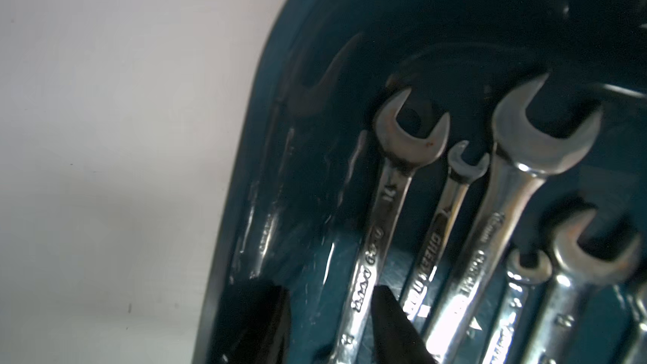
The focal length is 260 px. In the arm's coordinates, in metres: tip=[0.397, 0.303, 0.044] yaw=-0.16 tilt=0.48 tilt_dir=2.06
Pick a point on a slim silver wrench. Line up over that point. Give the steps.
Slim silver wrench: at (464, 174)
Spot straight below the gripper: (342, 267)
Gap right in the picture ~ 0.049 m
Gap up in the picture ~ 0.042 m
Picture right, in the arm's axes = (cos(yaw), sin(yaw)) = (cos(-0.16), sin(-0.16)) = (0.987, -0.159)
Picture up, in the arm's axes = (-sin(yaw), cos(yaw)) = (0.159, 0.987)
Move = gap right * picture right + gap up * picture up = 0.049 * (0.987, -0.159) + 0.042 * (0.159, 0.987) = (0.055, 0.034) m
New position = tip + move = (0.397, 0.303) + (0.055, 0.034) = (0.452, 0.337) m
Length of the move = sqrt(0.055**2 + 0.034**2) = 0.065 m
Lined up already (within 0.02 m)? 0.065 >= 0.02, so no
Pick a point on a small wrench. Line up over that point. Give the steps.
Small wrench: at (582, 273)
Spot straight below the gripper: (342, 267)
Gap right in the picture ~ 0.091 m
Gap up in the picture ~ 0.009 m, after correcting for the viewing angle (in raw pixels, the point is below the landing spot)
Picture right, in the arm's axes = (cos(yaw), sin(yaw)) = (cos(-0.16), sin(-0.16)) = (0.987, -0.159)
Picture up, in the arm's axes = (-sin(yaw), cos(yaw)) = (0.159, 0.987)
Move = gap right * picture right + gap up * picture up = 0.091 * (0.987, -0.159) + 0.009 * (0.159, 0.987) = (0.091, -0.006) m
New position = tip + move = (0.397, 0.303) + (0.091, -0.006) = (0.488, 0.297) m
Length of the move = sqrt(0.091**2 + (-0.006)**2) = 0.091 m
Lined up already (within 0.02 m)? 0.091 >= 0.02, so no
